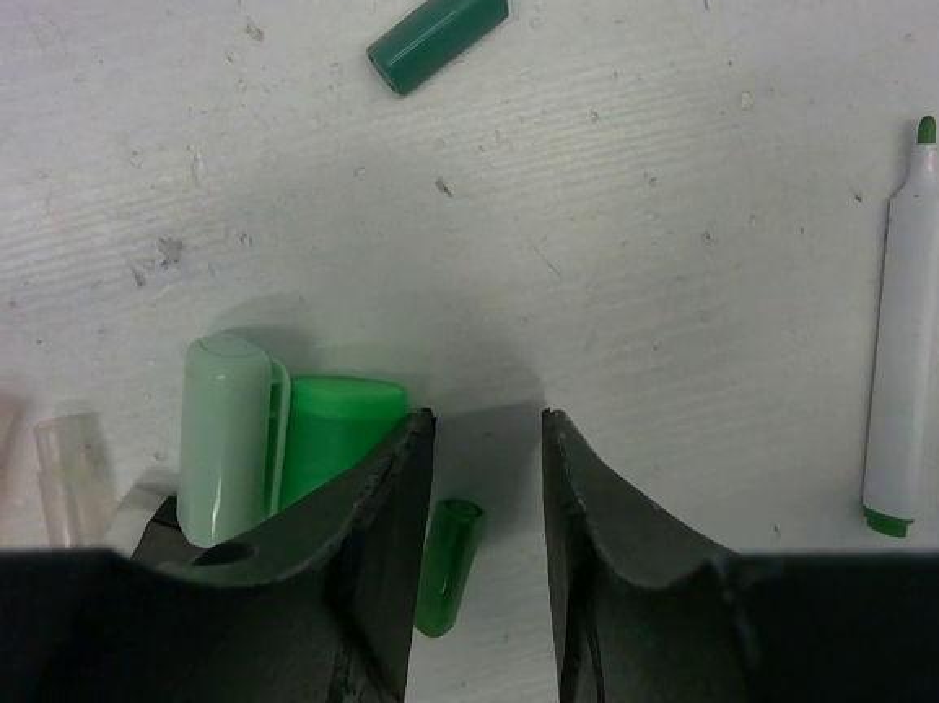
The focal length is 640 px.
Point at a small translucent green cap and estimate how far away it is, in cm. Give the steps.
Position in the image: (448, 565)
Endpoints: (428, 637), (463, 498)
Apparent span = sqrt((463 - 428)**2 + (637 - 498)**2) = 143 px
Real span ~ 3.5 cm
Distance = focal length * real span / apparent span = 640 * 3.5 / 143 = 15.7 cm
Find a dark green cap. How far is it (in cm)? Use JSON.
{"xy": [436, 31], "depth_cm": 13.0}
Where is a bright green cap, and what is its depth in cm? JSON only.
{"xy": [334, 425], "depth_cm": 13.5}
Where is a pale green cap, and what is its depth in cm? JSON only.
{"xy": [225, 435], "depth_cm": 12.8}
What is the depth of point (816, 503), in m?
0.18
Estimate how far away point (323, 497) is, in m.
0.09
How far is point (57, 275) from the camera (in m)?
0.13
